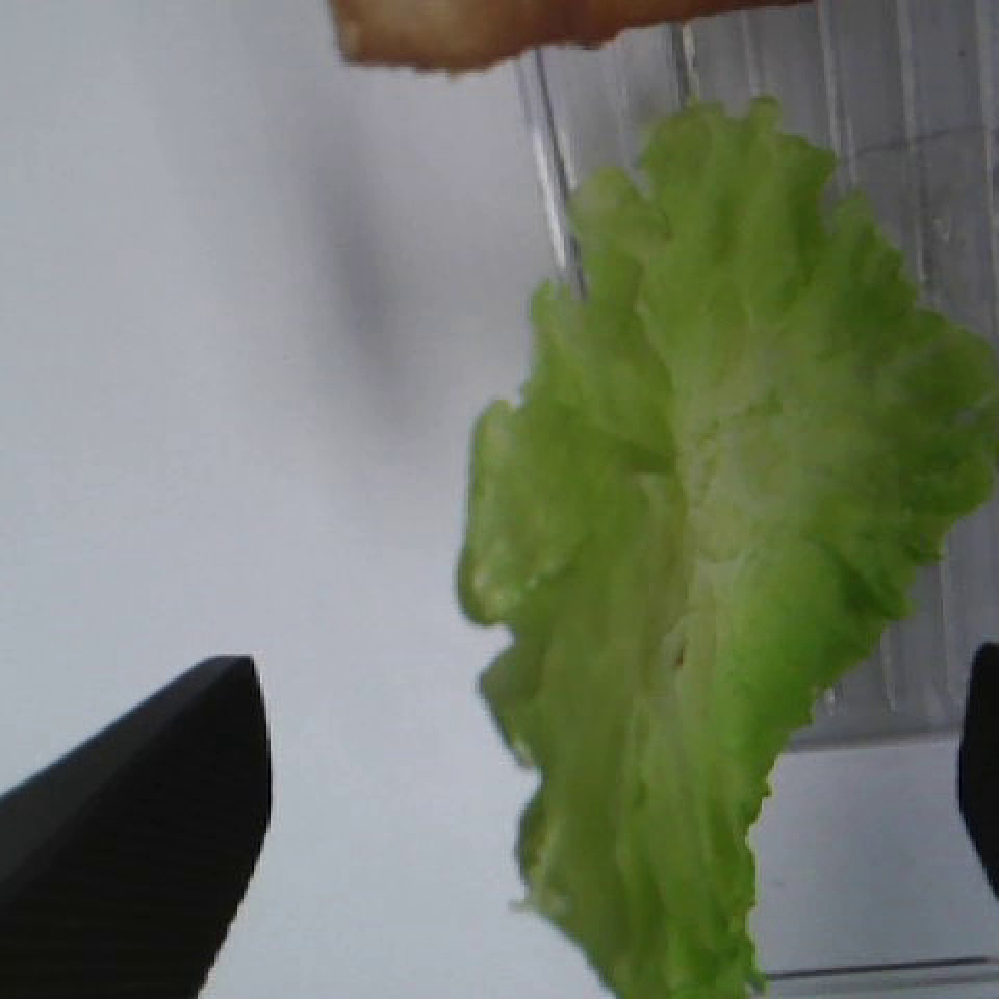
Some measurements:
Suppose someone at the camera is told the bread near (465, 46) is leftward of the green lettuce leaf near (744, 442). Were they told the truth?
yes

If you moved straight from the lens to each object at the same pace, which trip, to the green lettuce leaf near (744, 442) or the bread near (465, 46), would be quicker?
the bread

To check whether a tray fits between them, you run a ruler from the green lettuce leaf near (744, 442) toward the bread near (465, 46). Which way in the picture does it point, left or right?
left

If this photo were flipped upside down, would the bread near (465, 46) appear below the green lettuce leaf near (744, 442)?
yes

